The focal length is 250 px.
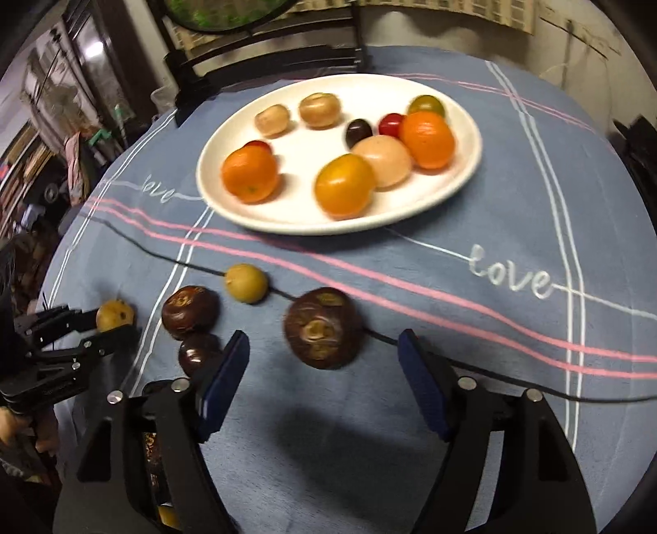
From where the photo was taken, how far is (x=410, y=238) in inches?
6.31

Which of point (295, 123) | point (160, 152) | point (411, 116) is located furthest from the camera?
point (160, 152)

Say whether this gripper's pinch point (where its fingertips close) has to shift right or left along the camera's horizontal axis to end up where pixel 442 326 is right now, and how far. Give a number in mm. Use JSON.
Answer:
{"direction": "right", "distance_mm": 65}

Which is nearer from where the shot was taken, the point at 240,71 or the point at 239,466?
the point at 239,466

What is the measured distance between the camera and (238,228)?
0.642 feet

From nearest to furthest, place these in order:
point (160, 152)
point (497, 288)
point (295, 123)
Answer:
point (497, 288) → point (295, 123) → point (160, 152)

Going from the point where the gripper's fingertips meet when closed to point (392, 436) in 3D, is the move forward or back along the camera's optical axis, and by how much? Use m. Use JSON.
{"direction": "back", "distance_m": 0.021}

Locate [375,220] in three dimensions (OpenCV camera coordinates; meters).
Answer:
(0.026, -0.025, 0.131)

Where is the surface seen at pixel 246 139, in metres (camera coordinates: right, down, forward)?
(-0.087, -0.142, 0.244)

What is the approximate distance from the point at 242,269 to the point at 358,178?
89mm

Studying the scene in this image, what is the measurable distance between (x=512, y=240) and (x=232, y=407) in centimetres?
21.7

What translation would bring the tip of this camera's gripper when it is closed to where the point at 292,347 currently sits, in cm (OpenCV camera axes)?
(-1.8, 0.4, -0.6)

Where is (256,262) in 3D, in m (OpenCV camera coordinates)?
(-0.049, -0.004, 0.176)

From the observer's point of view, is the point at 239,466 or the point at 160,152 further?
the point at 160,152

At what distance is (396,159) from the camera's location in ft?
0.52

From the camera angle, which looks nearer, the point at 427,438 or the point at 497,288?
the point at 427,438

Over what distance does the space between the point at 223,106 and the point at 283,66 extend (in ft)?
0.39

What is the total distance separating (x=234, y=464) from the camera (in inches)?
4.39

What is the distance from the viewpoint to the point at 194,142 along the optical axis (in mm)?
294

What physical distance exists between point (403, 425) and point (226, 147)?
0.914ft

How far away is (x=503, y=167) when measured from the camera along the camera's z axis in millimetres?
169

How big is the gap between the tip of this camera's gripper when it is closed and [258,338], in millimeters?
49

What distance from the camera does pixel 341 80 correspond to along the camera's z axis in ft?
0.82

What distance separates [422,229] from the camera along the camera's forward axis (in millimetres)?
162

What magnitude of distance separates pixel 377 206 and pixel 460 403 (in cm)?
13.8

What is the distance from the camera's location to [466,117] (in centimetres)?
17.2

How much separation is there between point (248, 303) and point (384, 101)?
250mm
